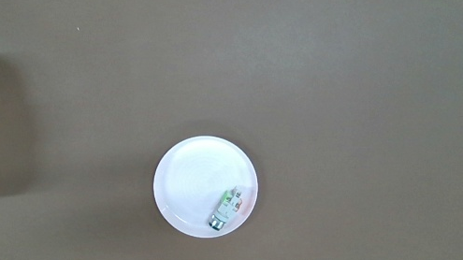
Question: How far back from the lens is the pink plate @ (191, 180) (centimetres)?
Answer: 64.8 centimetres

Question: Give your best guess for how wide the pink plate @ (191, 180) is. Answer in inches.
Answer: 7.2 inches

